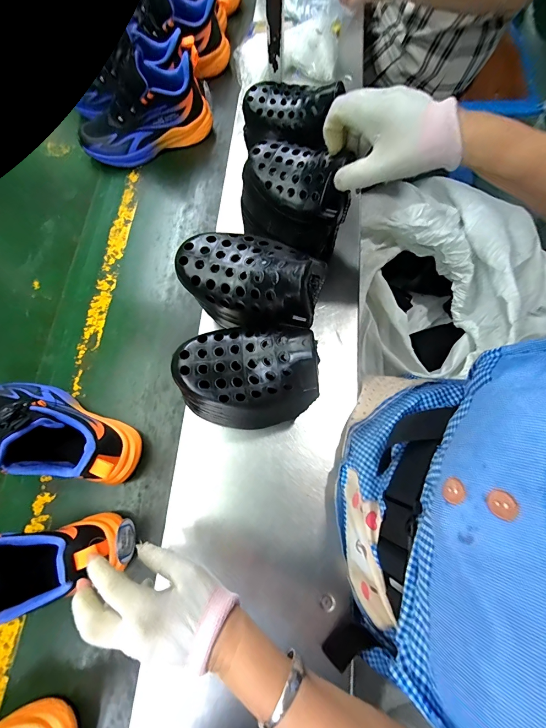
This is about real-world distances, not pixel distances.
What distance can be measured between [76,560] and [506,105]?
1.50m

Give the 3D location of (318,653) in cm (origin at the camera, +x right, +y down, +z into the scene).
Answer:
(5.1, 32.7, 36.7)

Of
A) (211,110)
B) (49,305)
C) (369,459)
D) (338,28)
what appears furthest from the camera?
(338,28)

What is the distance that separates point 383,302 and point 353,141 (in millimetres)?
449

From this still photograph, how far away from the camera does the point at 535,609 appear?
0.17 meters

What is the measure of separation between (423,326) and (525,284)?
258 mm

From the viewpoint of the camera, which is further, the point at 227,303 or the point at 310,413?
the point at 310,413

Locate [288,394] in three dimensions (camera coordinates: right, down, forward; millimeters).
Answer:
(15, 31, 332)

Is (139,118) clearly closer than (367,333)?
Yes

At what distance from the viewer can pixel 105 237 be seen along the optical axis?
57.6cm

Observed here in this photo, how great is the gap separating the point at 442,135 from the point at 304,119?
0.20 metres

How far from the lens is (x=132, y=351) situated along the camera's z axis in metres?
0.51

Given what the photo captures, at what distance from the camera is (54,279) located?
55.1 cm

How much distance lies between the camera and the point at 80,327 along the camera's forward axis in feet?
1.71

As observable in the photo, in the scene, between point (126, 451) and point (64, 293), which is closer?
point (126, 451)

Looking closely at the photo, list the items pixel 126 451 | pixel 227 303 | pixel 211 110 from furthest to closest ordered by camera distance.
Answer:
1. pixel 211 110
2. pixel 126 451
3. pixel 227 303

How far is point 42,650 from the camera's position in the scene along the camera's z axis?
1.319ft

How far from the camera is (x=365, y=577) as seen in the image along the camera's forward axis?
1.147 ft

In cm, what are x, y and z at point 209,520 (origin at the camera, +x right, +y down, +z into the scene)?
(-8.1, 19.9, 41.5)

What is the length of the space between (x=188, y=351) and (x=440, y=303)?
0.93 m

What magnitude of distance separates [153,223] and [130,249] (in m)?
0.07

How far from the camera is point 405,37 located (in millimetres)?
759

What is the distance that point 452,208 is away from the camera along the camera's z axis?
89.1 centimetres
